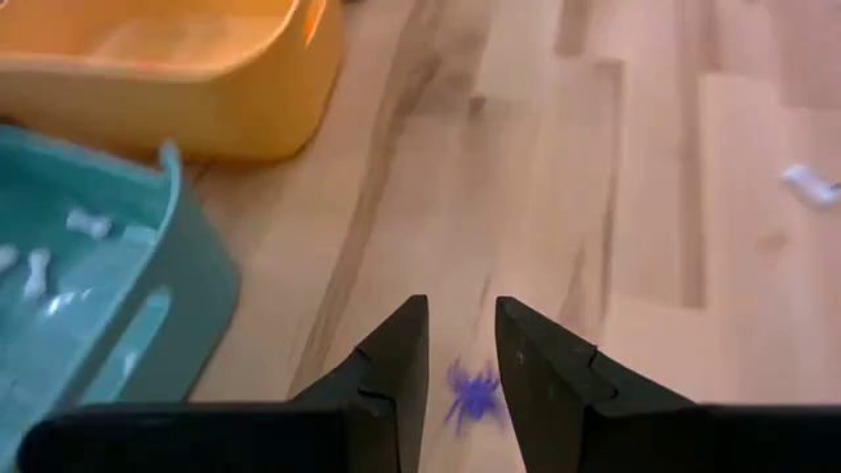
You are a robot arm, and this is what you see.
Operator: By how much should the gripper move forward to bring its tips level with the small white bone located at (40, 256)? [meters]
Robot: 0.110 meters
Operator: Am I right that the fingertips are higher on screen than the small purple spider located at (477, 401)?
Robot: Yes
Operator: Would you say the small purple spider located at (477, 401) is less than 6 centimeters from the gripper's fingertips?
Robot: No
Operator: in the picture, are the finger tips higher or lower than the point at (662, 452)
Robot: Higher
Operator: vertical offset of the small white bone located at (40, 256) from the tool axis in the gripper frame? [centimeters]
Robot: Down: 2.9 centimeters
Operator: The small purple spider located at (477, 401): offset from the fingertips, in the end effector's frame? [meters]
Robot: Right: 0.013 meters, down: 0.071 meters, forward: 0.051 meters
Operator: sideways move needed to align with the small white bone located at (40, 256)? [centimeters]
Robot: Left: 21.5 centimeters
